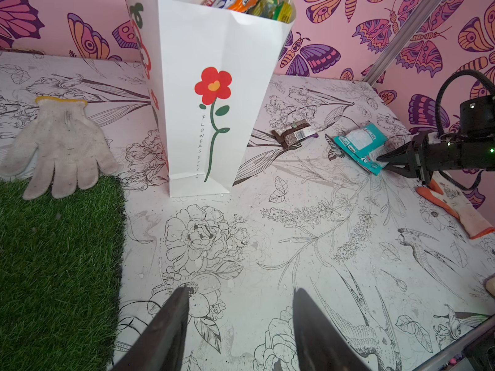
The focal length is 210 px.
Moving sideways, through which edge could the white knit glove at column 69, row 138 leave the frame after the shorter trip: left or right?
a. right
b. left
b
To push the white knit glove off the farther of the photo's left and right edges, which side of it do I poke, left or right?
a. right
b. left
b
